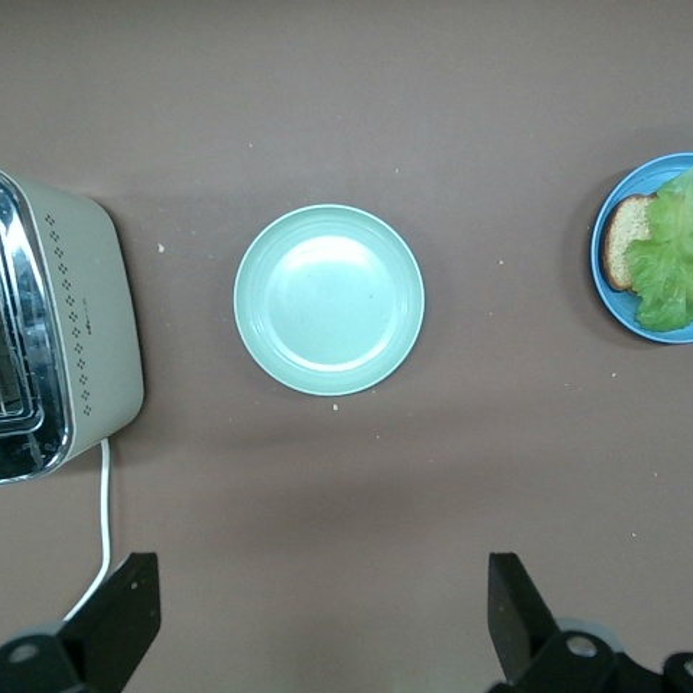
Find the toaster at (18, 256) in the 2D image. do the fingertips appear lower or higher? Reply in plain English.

In the 2D image, the fingertips appear lower than the toaster at (18, 256).

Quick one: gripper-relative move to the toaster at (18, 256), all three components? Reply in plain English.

Approximately 9.8 in to the left, 4.4 in up and 10.5 in forward.

